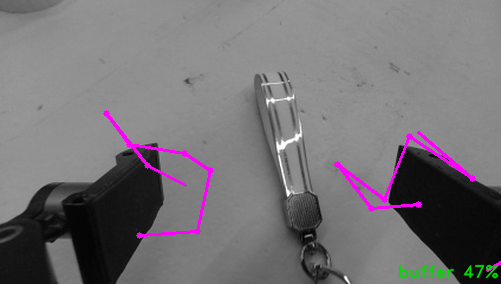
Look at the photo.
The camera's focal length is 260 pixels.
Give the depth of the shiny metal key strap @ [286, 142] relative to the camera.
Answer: It's roughly 0.137 m from the lens.
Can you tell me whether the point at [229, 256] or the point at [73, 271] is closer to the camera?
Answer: I'd say the point at [73, 271].
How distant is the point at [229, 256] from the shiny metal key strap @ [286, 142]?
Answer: Best guess: 0.064 m.
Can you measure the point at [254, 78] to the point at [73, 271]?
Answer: Just about 0.129 m.
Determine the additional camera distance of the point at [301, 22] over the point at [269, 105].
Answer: About 0.060 m further away.
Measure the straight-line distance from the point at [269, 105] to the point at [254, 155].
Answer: Approximately 0.030 m.
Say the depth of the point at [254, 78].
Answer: Roughly 0.158 m.
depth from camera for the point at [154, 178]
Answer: It's 0.090 m away.
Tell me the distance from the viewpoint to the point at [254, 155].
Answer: Approximately 0.150 m.
